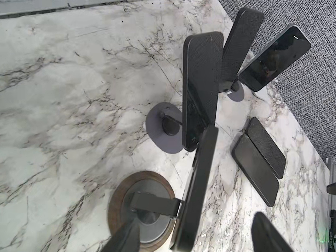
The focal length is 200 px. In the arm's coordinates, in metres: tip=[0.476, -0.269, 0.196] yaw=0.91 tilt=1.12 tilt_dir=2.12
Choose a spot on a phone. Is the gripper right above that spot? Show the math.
Phone: at (195, 190)
Where the gripper would land: (190, 226)
Error right in the image ≈ 0.003 m
Error up in the image ≈ 0.015 m
Image right, in the arm's axes = (cos(yaw), sin(yaw)) = (cos(0.91), sin(0.91)) = (0.614, 0.790)
Image up, in the arm's axes = (-sin(yaw), cos(yaw)) = (-0.790, 0.614)
Move = error right × image right + error up × image up = 0.003 × (0.614, 0.790) + 0.015 × (-0.790, 0.614) = (-0.010, 0.012) m
Goal = tip + move = (0.476, -0.269) + (-0.010, 0.012) = (0.466, -0.257) m
Distance to move = √((-0.010)² + 0.012²) = 0.016 m
Lined up (within 0.02 m)? 0.016 < 0.02, so yes
